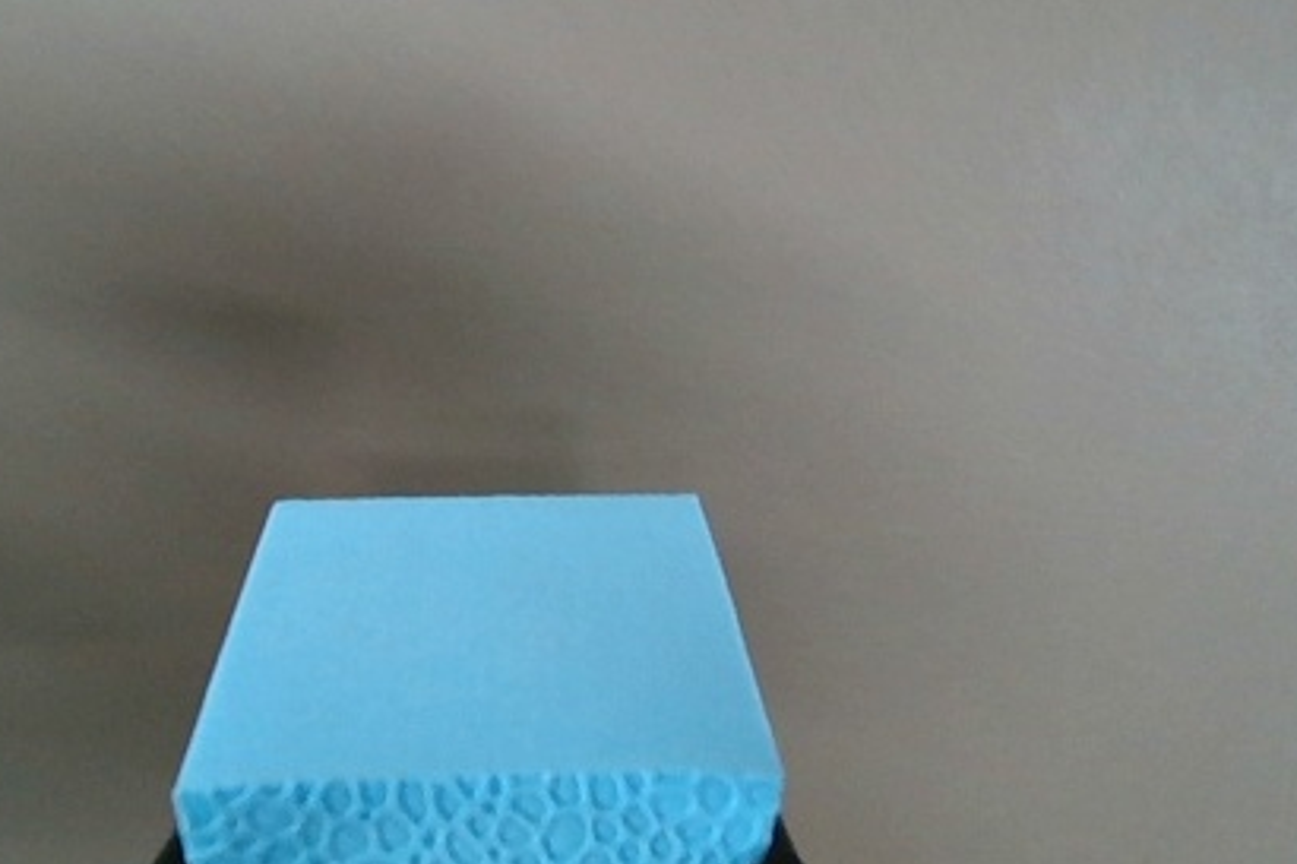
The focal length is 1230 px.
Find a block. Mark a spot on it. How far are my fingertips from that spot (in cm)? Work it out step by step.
Where the fingertips would meet: pixel (492, 809), depth ≈ 16.4 cm
Block: pixel (479, 792), depth ≈ 12.1 cm
Ahead = object depth - fingertip depth = 12.1 - 16.4 = -4.3 cm
Right of the fingertips ≈ 0.1 cm
Down from the fingertips ≈ -1.8 cm
Total distance = √(ahead² + right² + down²) = √((-4.3)² + 0.1² + (-1.8)²) = 4.7 cm
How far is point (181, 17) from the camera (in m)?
0.202
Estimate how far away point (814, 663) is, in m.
0.275
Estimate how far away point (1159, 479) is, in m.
0.280
